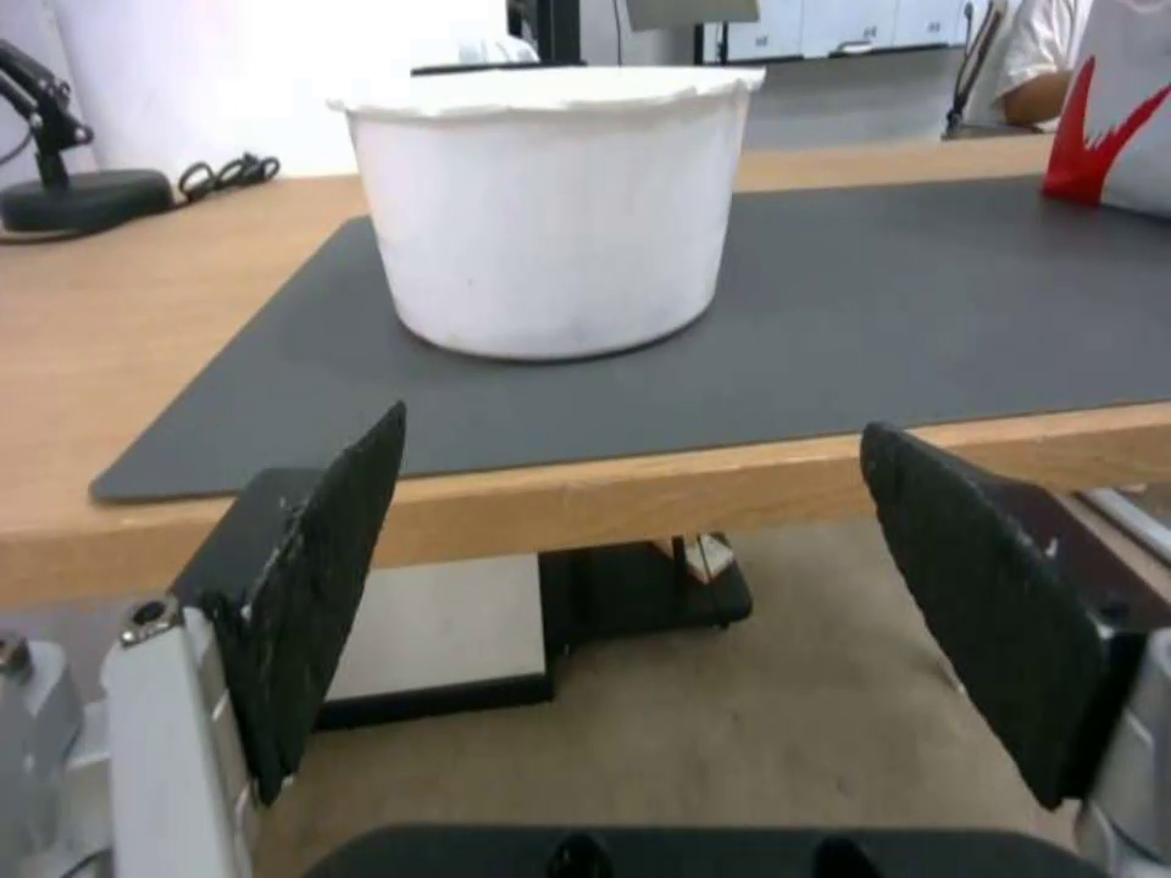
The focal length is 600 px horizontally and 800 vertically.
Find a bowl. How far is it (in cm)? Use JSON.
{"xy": [550, 222], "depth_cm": 26.1}
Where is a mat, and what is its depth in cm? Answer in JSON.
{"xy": [916, 304], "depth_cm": 34.8}
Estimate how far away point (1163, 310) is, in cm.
32.7
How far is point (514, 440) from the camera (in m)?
0.248
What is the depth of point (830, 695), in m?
1.141
